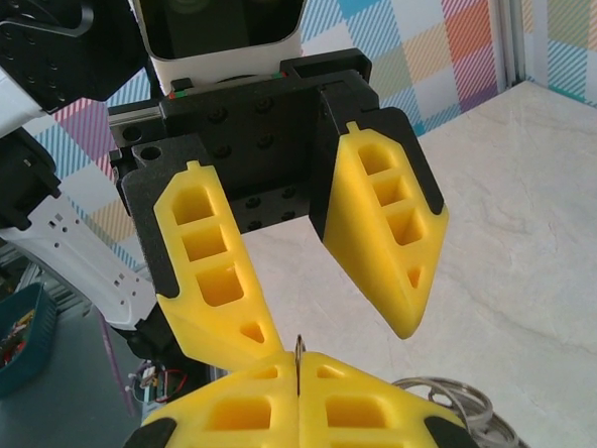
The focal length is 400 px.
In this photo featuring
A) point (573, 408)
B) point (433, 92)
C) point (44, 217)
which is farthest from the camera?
point (433, 92)

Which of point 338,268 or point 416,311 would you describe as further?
point 338,268

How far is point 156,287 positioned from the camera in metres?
0.101

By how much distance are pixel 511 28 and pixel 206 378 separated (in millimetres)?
826

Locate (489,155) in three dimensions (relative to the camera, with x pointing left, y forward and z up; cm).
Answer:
(-32.3, 67.1, 11.5)

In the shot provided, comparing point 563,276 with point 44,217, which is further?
point 563,276

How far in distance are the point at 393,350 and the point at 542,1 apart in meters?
0.636

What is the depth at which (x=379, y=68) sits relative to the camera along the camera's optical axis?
29.79 inches

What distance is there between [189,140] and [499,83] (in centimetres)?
89.1

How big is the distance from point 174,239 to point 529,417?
0.429 meters

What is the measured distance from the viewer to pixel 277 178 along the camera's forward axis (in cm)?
16.3

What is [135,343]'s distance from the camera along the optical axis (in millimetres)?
526

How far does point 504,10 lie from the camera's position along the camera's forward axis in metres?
0.734

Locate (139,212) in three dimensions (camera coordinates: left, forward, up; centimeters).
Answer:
(4.3, 10.7, 0.3)

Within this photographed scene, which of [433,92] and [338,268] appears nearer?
[338,268]

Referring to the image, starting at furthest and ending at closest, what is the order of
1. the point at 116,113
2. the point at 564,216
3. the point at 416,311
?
the point at 564,216
the point at 116,113
the point at 416,311

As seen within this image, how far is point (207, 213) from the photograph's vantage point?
11.9cm

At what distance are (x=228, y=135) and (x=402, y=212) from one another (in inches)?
2.56

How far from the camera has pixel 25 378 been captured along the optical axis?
0.728 metres

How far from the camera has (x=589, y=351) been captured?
40.9 cm

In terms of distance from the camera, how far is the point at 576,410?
379mm

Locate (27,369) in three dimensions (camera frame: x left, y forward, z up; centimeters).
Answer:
(50.5, 72.3, -27.2)

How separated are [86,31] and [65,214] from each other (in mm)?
315
